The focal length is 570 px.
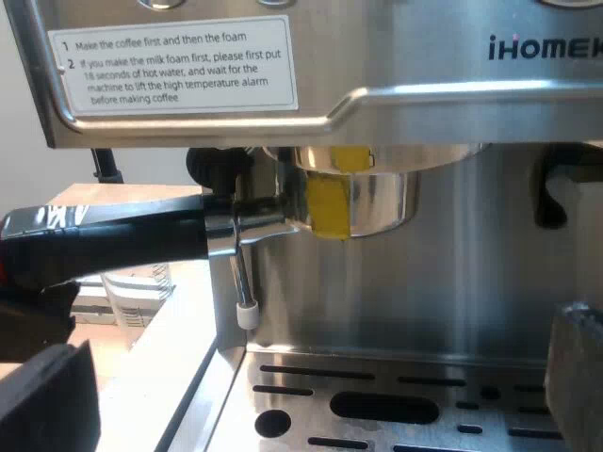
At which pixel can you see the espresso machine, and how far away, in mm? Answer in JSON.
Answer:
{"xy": [425, 104], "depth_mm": 155}

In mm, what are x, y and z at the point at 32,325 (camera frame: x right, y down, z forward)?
(-99, 32, 207)

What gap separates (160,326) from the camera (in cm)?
38.8

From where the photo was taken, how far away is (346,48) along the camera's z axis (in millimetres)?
151

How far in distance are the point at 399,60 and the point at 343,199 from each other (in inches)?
2.95

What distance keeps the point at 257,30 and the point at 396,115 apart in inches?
1.70

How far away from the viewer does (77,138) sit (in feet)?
0.584

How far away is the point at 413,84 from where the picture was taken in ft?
0.502

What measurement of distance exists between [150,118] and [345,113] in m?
0.058

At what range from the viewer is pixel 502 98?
0.151m

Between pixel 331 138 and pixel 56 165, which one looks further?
pixel 56 165

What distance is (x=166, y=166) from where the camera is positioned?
3.714 ft

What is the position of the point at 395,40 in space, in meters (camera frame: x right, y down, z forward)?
(0.022, -0.050, 0.148)

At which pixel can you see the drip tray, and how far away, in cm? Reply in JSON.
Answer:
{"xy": [283, 363], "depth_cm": 33.6}

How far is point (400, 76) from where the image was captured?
0.152m

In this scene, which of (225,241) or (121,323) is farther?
(121,323)

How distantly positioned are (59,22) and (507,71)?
0.121 m

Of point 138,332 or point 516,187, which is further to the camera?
point 138,332

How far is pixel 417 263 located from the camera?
30.6 centimetres
